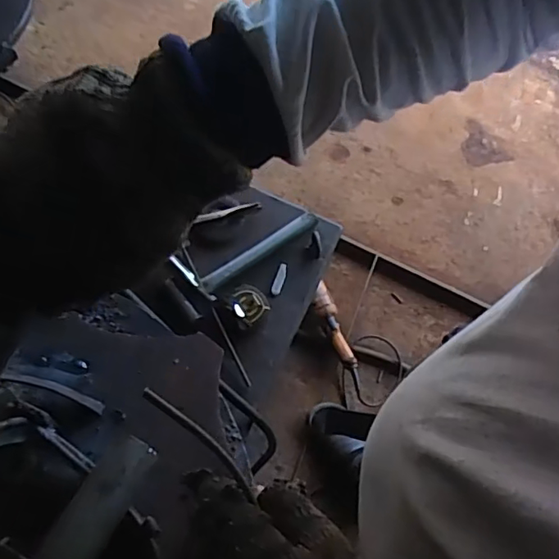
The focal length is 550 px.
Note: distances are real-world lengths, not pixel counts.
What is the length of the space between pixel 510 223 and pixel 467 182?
18.6 centimetres

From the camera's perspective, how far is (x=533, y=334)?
269mm

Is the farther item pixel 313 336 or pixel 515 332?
pixel 313 336

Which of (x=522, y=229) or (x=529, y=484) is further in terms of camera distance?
(x=522, y=229)

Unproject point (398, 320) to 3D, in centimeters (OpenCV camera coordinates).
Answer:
(29.3, 10.0, 136.5)

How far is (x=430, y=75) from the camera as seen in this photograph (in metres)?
0.280

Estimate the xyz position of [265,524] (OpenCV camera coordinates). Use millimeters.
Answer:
(-7, 134, 305)

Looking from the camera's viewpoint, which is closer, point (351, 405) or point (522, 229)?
point (351, 405)

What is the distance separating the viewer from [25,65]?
5.329ft

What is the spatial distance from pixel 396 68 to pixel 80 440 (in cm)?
31.7

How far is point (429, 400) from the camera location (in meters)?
0.301

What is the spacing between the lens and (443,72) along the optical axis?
0.281 metres

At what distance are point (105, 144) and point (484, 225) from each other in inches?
57.09

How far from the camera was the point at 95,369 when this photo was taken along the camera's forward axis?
0.419 meters

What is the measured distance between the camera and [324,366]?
4.232 feet

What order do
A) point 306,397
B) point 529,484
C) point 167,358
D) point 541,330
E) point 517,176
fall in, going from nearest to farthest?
point 529,484
point 541,330
point 167,358
point 306,397
point 517,176

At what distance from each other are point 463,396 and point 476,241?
4.301 ft

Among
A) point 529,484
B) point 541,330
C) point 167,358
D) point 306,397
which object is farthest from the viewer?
point 306,397

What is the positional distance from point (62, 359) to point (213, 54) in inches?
10.36

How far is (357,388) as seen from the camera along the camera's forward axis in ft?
4.197

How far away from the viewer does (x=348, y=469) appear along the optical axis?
1.190 m

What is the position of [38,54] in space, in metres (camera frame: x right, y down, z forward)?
(-0.728, -0.681, 1.679)

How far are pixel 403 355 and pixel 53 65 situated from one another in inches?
51.43
